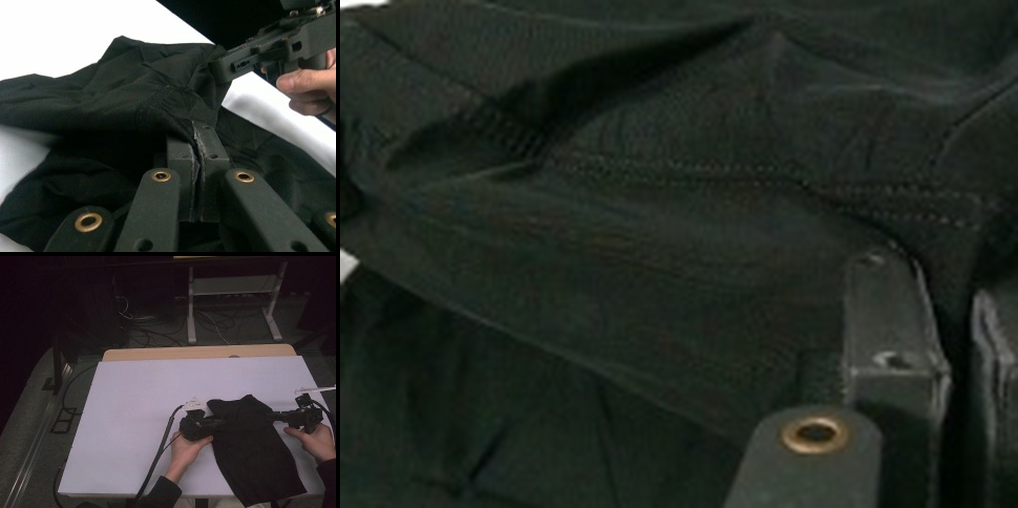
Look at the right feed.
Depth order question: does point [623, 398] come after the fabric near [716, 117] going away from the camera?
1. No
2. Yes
2
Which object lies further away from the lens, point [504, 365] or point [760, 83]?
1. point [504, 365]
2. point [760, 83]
1
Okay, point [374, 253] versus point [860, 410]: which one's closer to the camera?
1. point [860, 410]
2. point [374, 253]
1
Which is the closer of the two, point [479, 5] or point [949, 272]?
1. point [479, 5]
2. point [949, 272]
2
